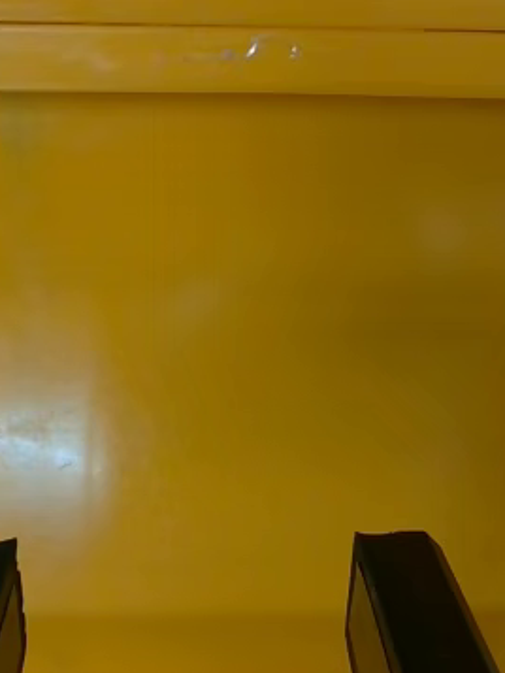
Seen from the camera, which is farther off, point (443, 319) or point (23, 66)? point (443, 319)
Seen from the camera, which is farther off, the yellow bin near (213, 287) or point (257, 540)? point (257, 540)
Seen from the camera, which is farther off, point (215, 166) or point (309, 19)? point (215, 166)
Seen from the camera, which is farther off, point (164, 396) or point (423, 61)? point (164, 396)
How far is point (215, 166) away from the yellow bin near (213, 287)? approximately 43 mm
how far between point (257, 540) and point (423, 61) approximately 211 mm
